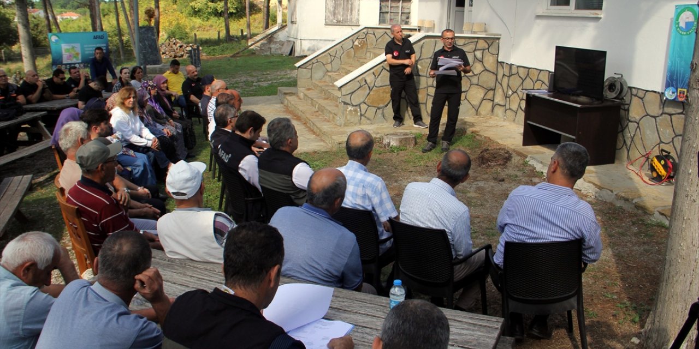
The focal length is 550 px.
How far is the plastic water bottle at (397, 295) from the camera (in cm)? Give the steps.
Edge pixels: (397, 279), (397, 304)
Physical span ≈ 13.3 cm
Span in the image = 304 − 279 = 25 px
Depth = focal length × physical span ÷ span in the image = 550 × 13.3 ÷ 25 = 292.6 cm
